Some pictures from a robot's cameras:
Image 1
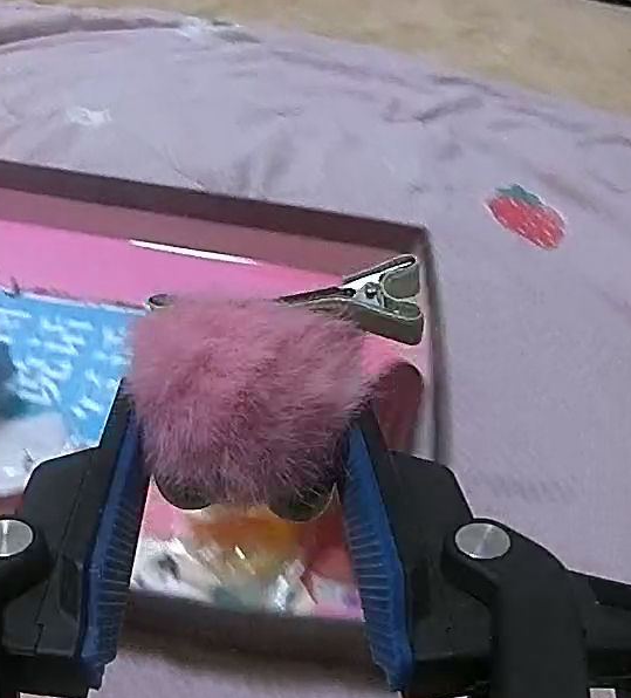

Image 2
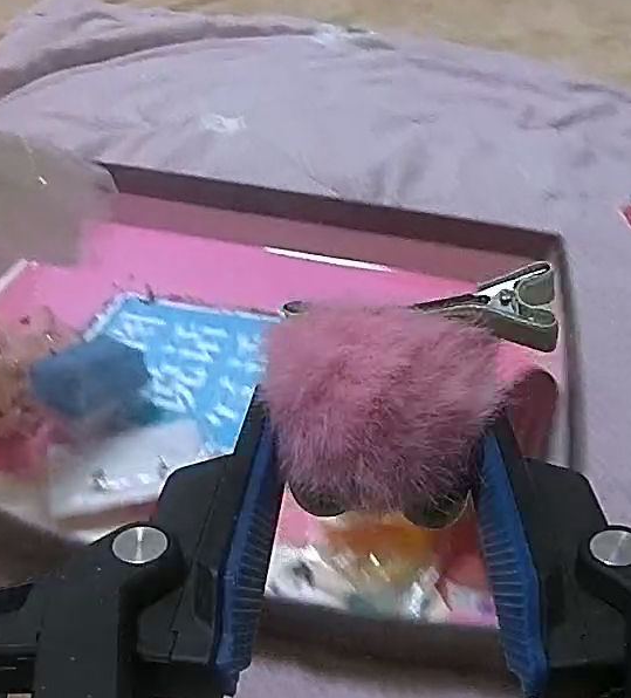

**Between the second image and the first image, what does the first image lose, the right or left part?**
left

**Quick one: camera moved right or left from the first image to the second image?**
left

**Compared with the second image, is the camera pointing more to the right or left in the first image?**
right

